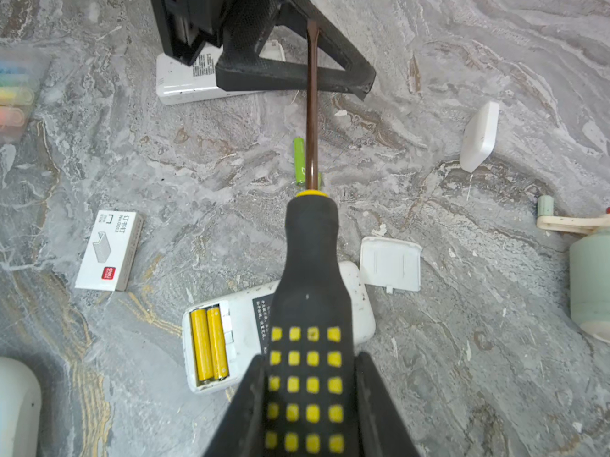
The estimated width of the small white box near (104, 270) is 34 mm.
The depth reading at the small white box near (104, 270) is 228 mm.
